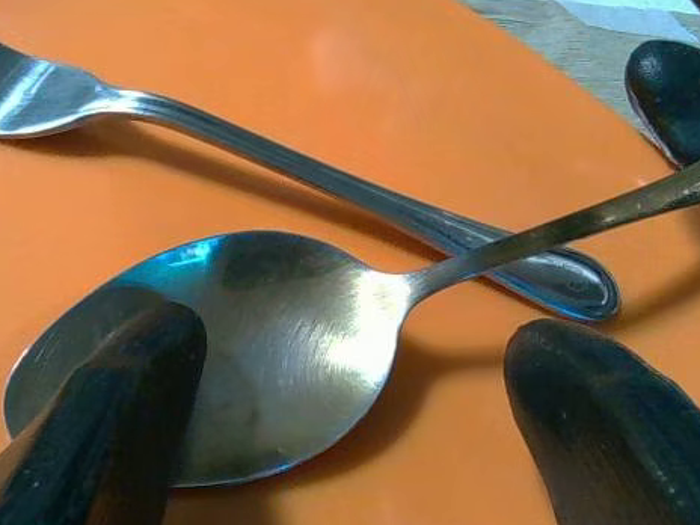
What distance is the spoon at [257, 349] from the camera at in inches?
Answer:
Around 4.2in.
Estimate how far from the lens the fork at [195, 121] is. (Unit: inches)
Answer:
Around 5.2in.
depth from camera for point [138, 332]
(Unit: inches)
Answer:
Around 3.4in.
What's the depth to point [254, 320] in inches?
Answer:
Around 4.3in.
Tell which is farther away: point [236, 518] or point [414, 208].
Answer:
Point [414, 208].
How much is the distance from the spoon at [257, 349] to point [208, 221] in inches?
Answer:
Around 1.5in.
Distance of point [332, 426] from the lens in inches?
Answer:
Around 3.9in.
